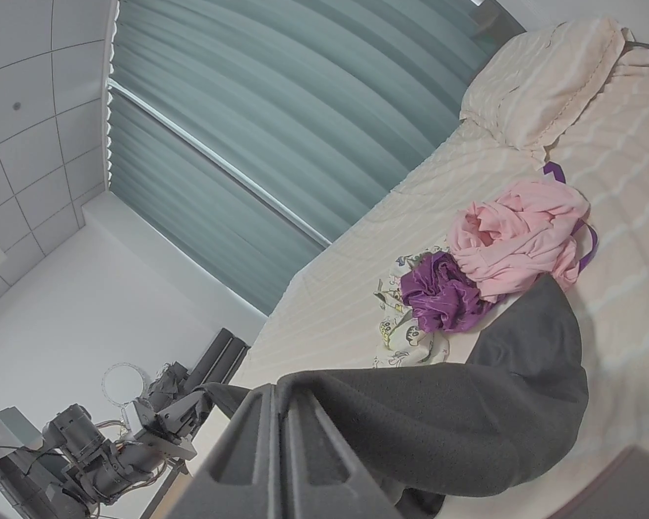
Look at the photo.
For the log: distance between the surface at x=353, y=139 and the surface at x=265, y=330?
51.0 inches
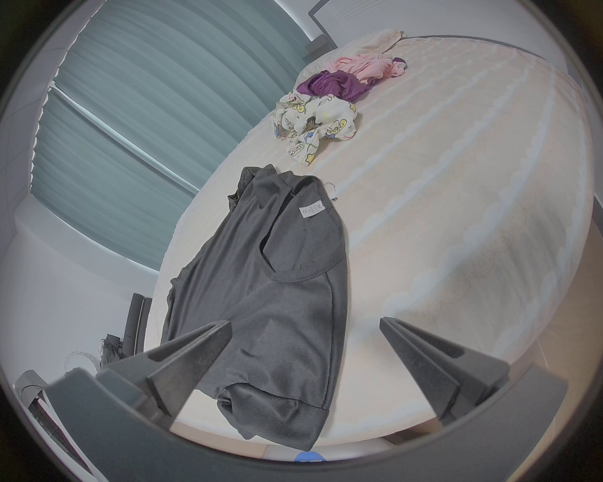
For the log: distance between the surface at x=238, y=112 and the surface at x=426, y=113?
60.2 inches
